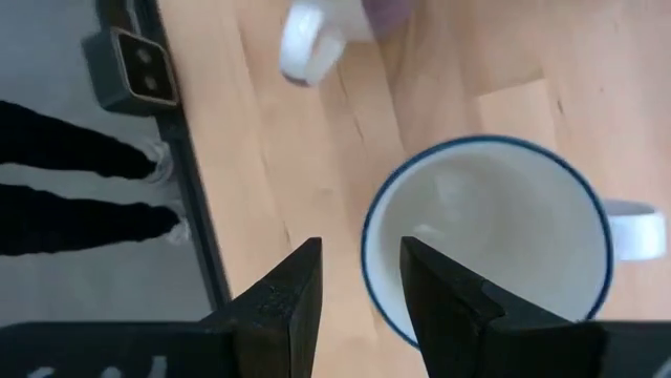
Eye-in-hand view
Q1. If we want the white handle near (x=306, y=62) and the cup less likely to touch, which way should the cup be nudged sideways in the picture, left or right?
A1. Right.

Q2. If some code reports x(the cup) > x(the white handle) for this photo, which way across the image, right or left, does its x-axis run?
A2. Right.

